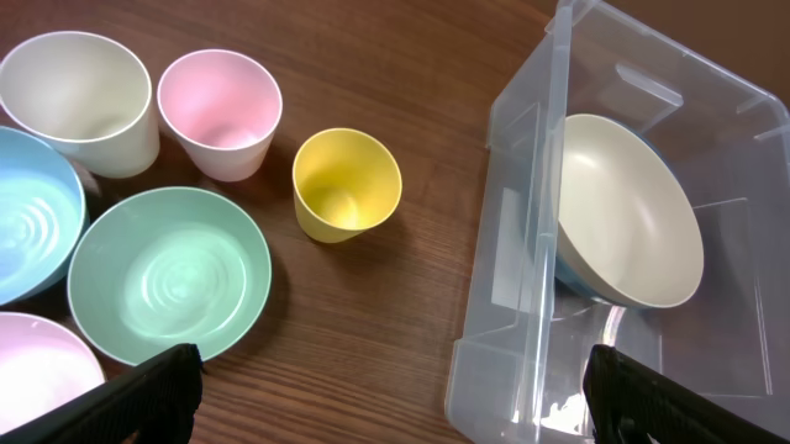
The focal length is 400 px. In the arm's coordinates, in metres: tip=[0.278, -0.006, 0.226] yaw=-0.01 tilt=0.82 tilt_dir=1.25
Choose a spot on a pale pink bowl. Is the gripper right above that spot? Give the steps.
Pale pink bowl: pixel (51, 370)
Going straight down, the gripper lands at: (296, 355)
Offset right in the image ≈ -0.157 m
Offset up in the image ≈ -0.012 m
Image right, in the arm's axes = (cos(yaw), sin(yaw)) = (cos(-0.01), sin(-0.01)) = (1.000, -0.010)
Image up, in the arm's axes = (-sin(yaw), cos(yaw)) = (0.010, 1.000)
Move = offset right · image right + offset up · image up = -0.157 · (1.000, -0.010) + (-0.012) · (0.010, 1.000) = (-0.157, -0.010) m
Goal = tip + move = (0.278, -0.006) + (-0.157, -0.010) = (0.121, -0.016) m
Distance to move = √((-0.157)² + (-0.010)²) = 0.157 m
Lined up (within 0.02 m)? 0.157 ≥ 0.02, so no
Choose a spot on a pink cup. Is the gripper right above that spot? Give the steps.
Pink cup: pixel (220, 98)
Going straight down, the gripper lands at: (296, 355)
Offset right in the image ≈ -0.079 m
Offset up in the image ≈ 0.189 m
Image right, in the arm's axes = (cos(yaw), sin(yaw)) = (cos(-0.01), sin(-0.01)) = (1.000, -0.010)
Image up, in the arm's axes = (-sin(yaw), cos(yaw)) = (0.010, 1.000)
Move = offset right · image right + offset up · image up = -0.079 · (1.000, -0.010) + 0.189 · (0.010, 1.000) = (-0.077, 0.190) m
Goal = tip + move = (0.278, -0.006) + (-0.077, 0.190) = (0.201, 0.184) m
Distance to move = √((-0.077)² + 0.190²) = 0.205 m
Lined up (within 0.02 m)? 0.205 ≥ 0.02, so no
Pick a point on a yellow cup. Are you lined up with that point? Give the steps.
Yellow cup: pixel (347, 173)
Going straight down, the gripper lands at: (296, 355)
Offset right in the image ≈ 0.027 m
Offset up in the image ≈ 0.146 m
Image right, in the arm's axes = (cos(yaw), sin(yaw)) = (cos(-0.01), sin(-0.01)) = (1.000, -0.010)
Image up, in the arm's axes = (-sin(yaw), cos(yaw)) = (0.010, 1.000)
Move = offset right · image right + offset up · image up = 0.027 · (1.000, -0.010) + 0.146 · (0.010, 1.000) = (0.028, 0.146) m
Goal = tip + move = (0.278, -0.006) + (0.028, 0.146) = (0.306, 0.140) m
Distance to move = √(0.028² + 0.146²) = 0.149 m
Lined up (within 0.02 m)? 0.149 ≥ 0.02, so no
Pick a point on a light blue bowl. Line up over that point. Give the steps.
Light blue bowl: pixel (42, 196)
Going straight down, the gripper lands at: (296, 355)
Offset right in the image ≈ -0.189 m
Offset up in the image ≈ 0.106 m
Image right, in the arm's axes = (cos(yaw), sin(yaw)) = (cos(-0.01), sin(-0.01)) = (1.000, -0.010)
Image up, in the arm's axes = (-sin(yaw), cos(yaw)) = (0.010, 1.000)
Move = offset right · image right + offset up · image up = -0.189 · (1.000, -0.010) + 0.106 · (0.010, 1.000) = (-0.188, 0.108) m
Goal = tip + move = (0.278, -0.006) + (-0.188, 0.108) = (0.090, 0.102) m
Distance to move = √((-0.188)² + 0.108²) = 0.217 m
Lined up before moving (within 0.02 m)? 0.217 ≥ 0.02, so no
